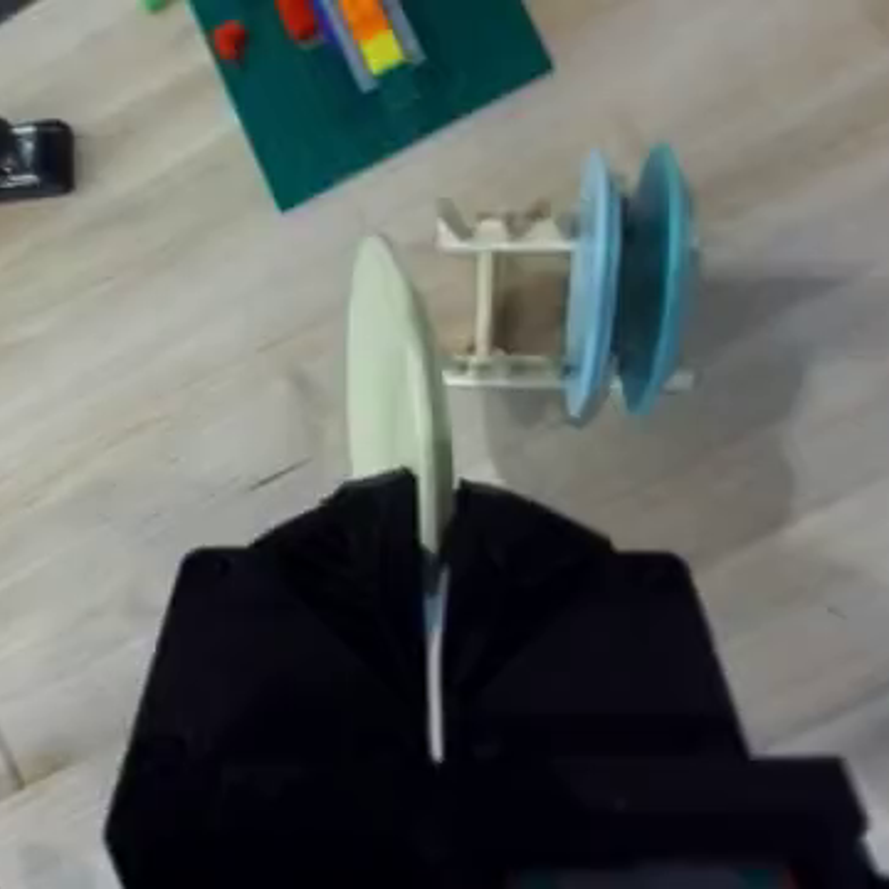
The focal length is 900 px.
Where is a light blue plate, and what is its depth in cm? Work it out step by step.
Location: (596, 260)
Edges: (581, 423), (605, 163)
Apparent span = √((605 − 581)² + (423 − 163)²) = 261 px
Real span ≈ 10.3 cm
Distance = focal length × real span ÷ apparent span = 900 × 10.3 ÷ 261 = 35.5 cm
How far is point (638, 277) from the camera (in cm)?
35.9
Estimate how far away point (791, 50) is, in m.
0.435
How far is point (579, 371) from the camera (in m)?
0.366
